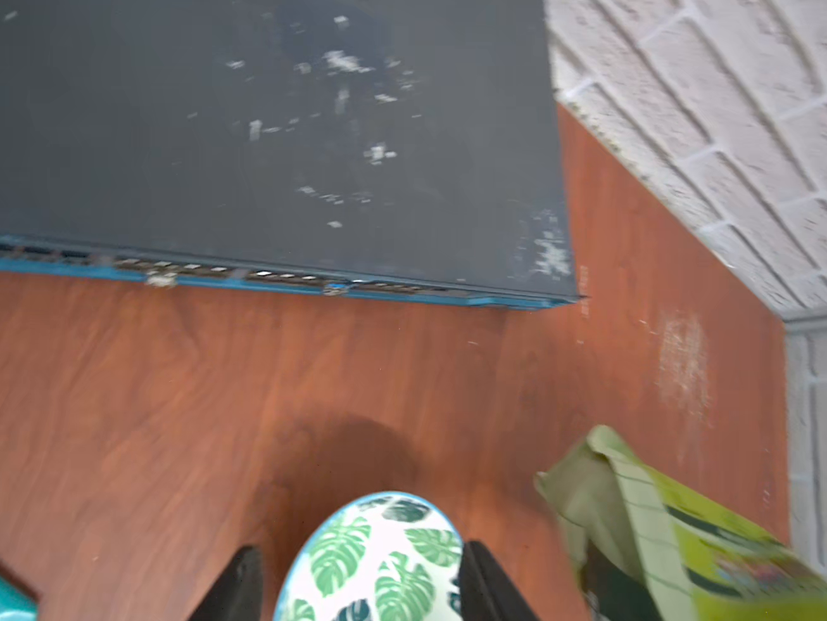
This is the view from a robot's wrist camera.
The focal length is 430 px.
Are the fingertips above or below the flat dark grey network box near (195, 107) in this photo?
below
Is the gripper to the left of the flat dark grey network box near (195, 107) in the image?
no
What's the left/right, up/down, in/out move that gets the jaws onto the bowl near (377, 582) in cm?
right by 0.8 cm, then down by 17.6 cm, then forward by 10.9 cm
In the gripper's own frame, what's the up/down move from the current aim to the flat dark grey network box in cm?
up by 7.8 cm
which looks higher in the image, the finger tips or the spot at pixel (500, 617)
the finger tips
